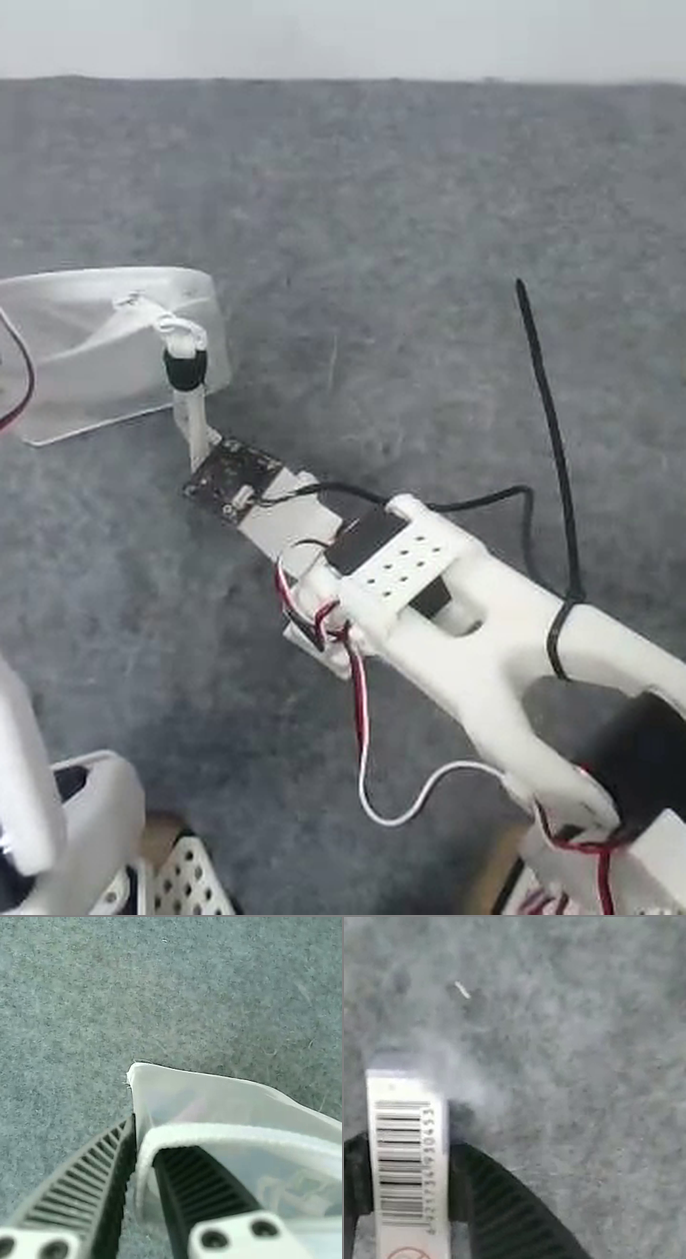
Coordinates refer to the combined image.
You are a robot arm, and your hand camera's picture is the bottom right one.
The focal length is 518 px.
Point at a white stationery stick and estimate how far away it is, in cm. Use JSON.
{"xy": [404, 1190], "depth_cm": 11.7}
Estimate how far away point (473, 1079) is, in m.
0.12
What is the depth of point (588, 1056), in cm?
11.9
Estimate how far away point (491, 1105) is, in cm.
12.4
